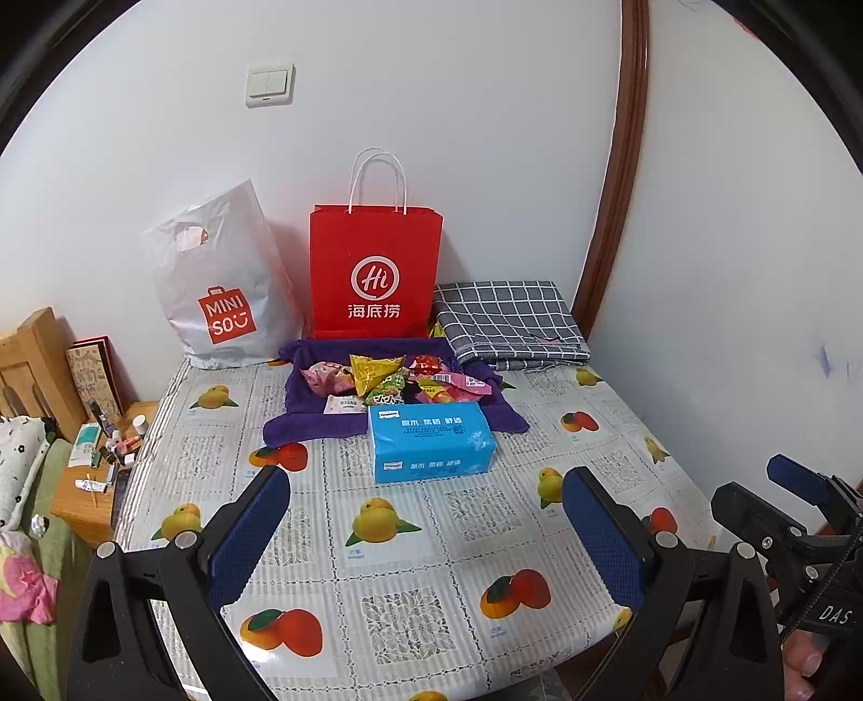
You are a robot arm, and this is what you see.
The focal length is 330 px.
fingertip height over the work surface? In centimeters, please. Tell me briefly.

I'd estimate 24.6 centimetres.

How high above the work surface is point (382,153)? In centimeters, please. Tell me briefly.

Its height is 37.9 centimetres.

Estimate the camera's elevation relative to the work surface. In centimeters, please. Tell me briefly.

The camera is at 34.9 centimetres.

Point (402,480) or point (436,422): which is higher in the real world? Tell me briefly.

It's point (436,422).

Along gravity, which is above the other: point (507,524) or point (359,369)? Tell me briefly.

It's point (359,369).

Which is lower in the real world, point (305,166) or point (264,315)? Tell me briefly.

It's point (264,315).

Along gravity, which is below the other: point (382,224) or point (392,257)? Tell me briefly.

It's point (392,257).

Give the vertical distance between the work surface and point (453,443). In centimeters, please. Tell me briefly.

Its height is 5.5 centimetres.

